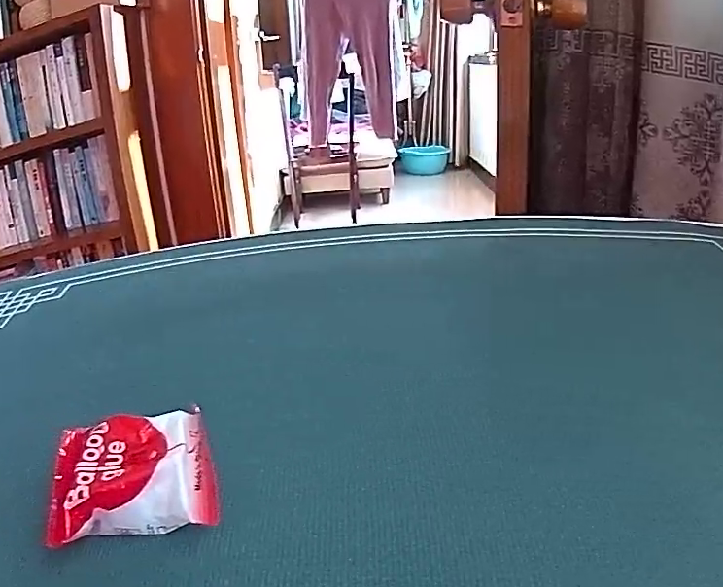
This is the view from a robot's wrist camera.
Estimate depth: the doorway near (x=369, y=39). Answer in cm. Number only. 252.5
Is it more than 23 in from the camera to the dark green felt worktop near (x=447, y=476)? nope
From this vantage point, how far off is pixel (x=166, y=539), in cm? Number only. 21.1
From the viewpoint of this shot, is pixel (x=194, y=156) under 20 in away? nope
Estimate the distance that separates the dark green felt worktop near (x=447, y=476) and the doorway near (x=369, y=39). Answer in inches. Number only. 102.4
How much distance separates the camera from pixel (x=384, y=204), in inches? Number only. 138.9
